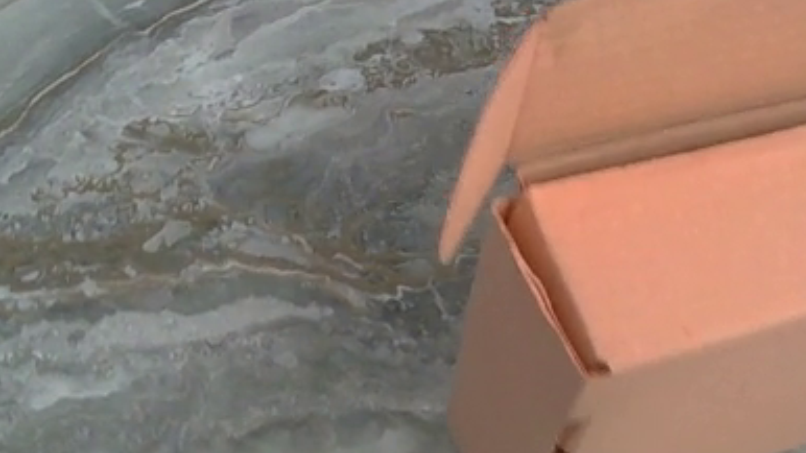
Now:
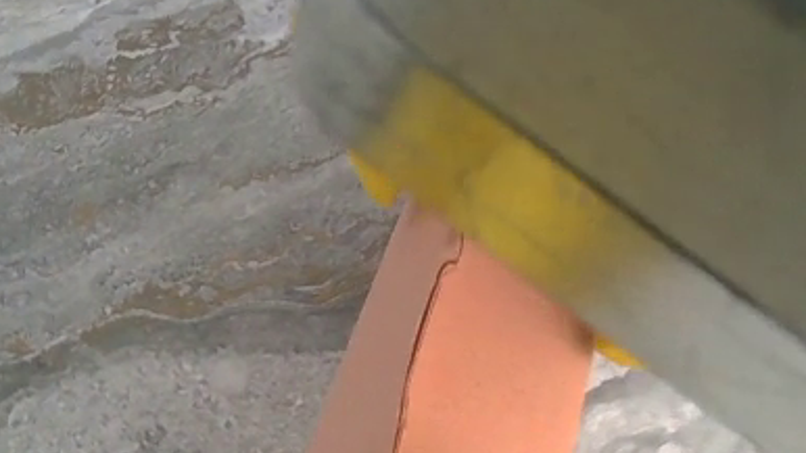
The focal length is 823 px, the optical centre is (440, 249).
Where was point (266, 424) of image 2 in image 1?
hidden
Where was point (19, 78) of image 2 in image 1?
[423, 33]
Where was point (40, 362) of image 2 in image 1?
hidden
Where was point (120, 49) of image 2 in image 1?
[497, 15]
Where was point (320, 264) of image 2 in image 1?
hidden
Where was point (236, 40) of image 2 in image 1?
hidden
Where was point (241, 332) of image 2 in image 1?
hidden
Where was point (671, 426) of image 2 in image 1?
out of view
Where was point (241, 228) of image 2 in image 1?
hidden
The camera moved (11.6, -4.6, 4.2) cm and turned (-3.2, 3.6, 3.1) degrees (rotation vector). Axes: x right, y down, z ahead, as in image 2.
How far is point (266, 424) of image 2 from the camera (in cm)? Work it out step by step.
In image 1: hidden, so can't triangulate
Depth by eye ≈ 23.5 cm
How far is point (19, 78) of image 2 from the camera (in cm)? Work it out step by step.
In image 1: (423, 33)
Lens distortion: small
Corrected for the turn = (423, 33) rotated by (3.2, -3.6, -3.1) degrees = (357, -15)
Shift in x = 357 - 19 = 338 px
Pixels from centre = 357 - 440 = -83 px
Depth = (focal length · move right - pixels from centre · move ahead) / shift = (823 · 11.6 - (-83) · 4.2) / 338 = (9546.8 - (-348.6)) / 338 = 9895.4 / 338 = 29.3 cm
